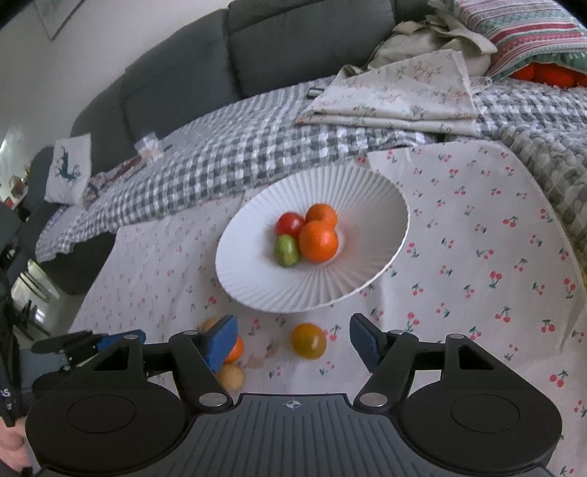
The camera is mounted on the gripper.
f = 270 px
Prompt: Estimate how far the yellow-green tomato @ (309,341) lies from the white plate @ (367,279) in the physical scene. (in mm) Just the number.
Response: 67

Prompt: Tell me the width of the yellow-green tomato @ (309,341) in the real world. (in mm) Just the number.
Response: 30

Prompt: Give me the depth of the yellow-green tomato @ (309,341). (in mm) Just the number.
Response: 211

